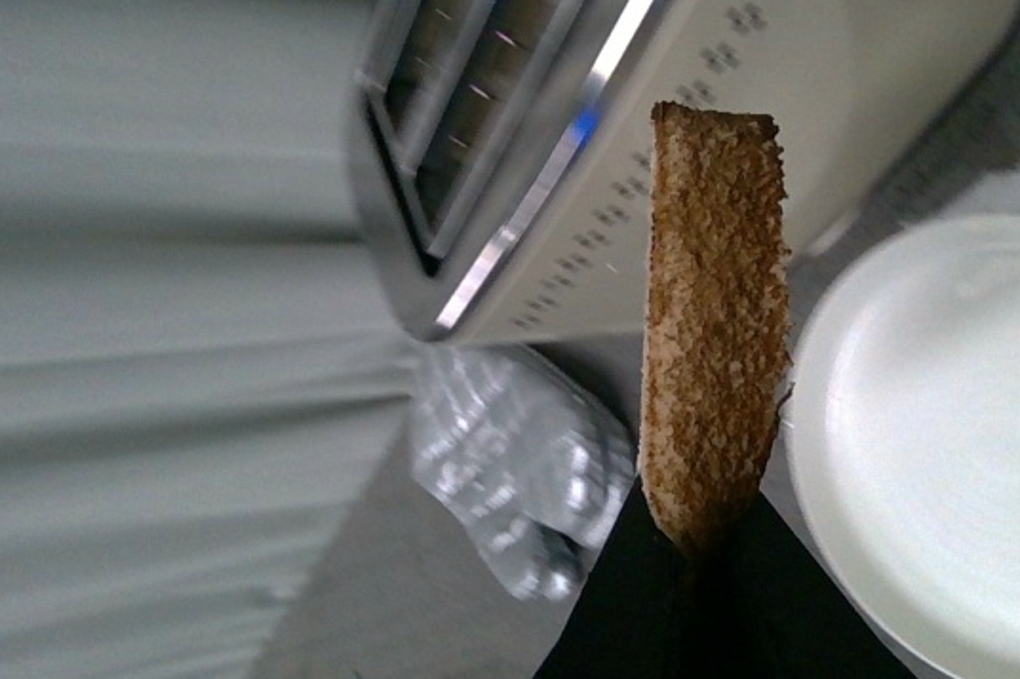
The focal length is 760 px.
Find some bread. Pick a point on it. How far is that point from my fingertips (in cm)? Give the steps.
Where the fingertips would meet: pixel (663, 466), depth: about 10.0 cm
Bread: pixel (714, 362), depth: about 8.2 cm
Ahead = object depth - fingertip depth = 8.2 - 10.0 = -1.8 cm
Right of the fingertips: about 0.4 cm
Down from the fingertips: about -1.5 cm
Total distance = sqrt(ahead^2 + right^2 + down^2) = sqrt((-1.8)^2 + 0.4^2 + (-1.5)^2) = 2.4 cm
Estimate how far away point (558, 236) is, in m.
0.260
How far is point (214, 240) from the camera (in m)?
0.497
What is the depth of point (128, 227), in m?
0.471
